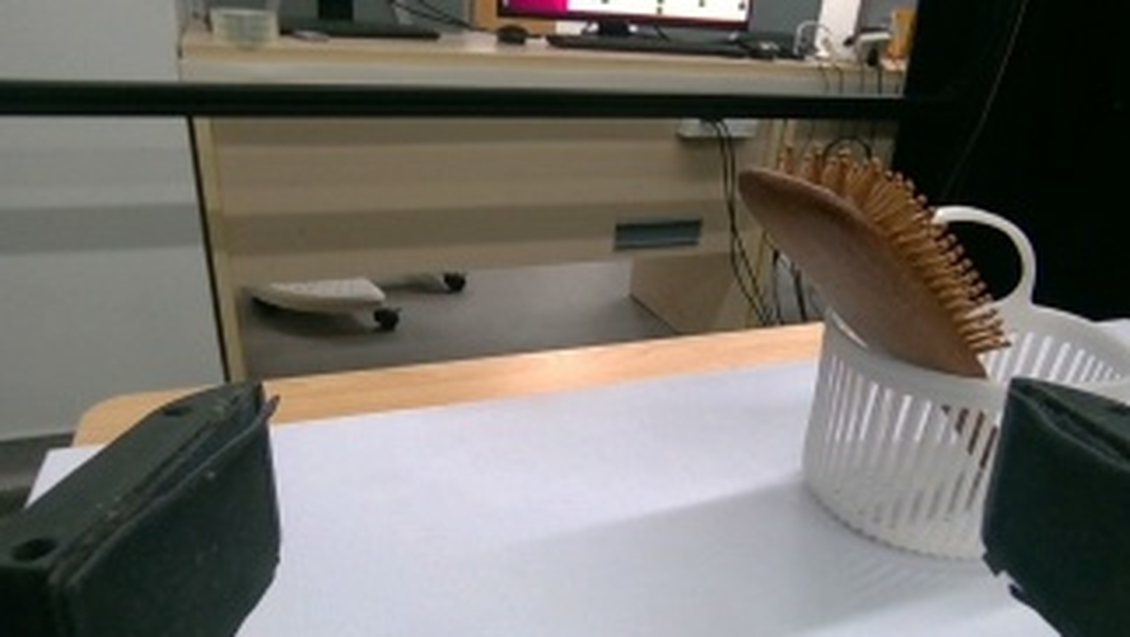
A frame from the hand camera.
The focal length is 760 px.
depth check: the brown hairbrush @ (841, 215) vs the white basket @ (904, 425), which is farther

The white basket is farther.

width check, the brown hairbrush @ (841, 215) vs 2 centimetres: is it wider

yes

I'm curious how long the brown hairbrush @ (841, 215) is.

Approximately 11.3 centimetres.

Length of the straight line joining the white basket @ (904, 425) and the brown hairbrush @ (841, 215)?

Close to 11.1 centimetres.

